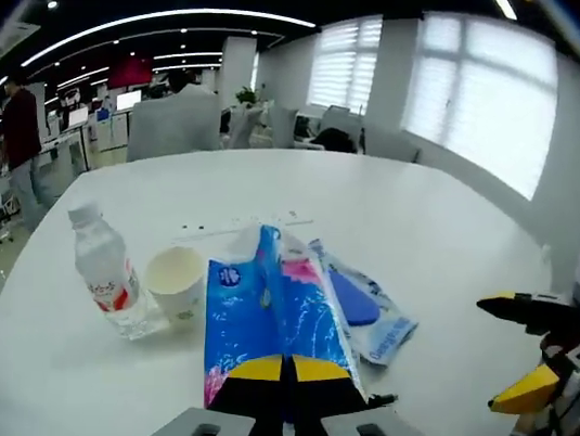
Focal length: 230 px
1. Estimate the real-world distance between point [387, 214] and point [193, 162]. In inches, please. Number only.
22.3
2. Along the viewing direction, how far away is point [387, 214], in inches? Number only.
19.7
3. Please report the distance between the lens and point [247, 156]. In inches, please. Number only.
27.1
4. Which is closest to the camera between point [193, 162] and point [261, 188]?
point [261, 188]
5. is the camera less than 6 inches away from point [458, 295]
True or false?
false
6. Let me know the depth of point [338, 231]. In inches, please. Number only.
17.3
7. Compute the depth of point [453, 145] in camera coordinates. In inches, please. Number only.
62.3
